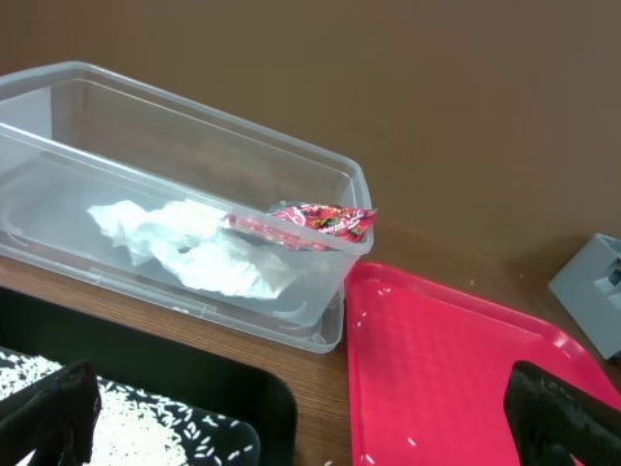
[request] Please tell me the depth of point (410, 443) as seen from the camera.
[reply] 304 millimetres
[request] Could you estimate how far point (489, 177) is from the camera?
[reply] 596 millimetres
[request] Tell me the distance between the camera and point (436, 30).
[reply] 512 millimetres
[request] how far apart point (290, 436) and point (365, 171)
[reply] 433 millimetres
